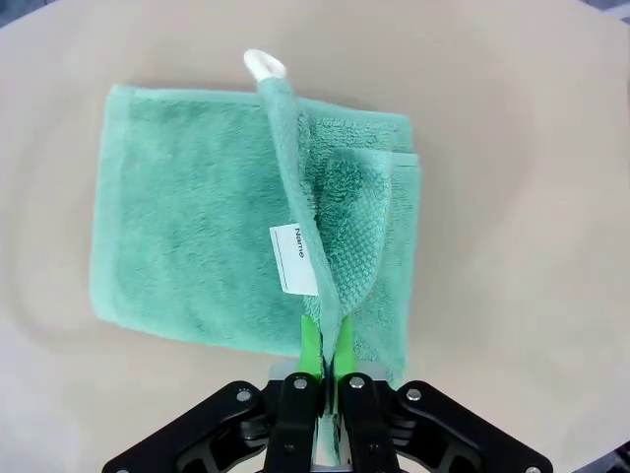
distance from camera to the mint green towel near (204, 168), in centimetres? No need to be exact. 22
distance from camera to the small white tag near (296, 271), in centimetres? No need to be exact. 14
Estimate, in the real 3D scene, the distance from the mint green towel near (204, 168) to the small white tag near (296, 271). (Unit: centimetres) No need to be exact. 12
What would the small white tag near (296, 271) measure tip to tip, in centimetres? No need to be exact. 3
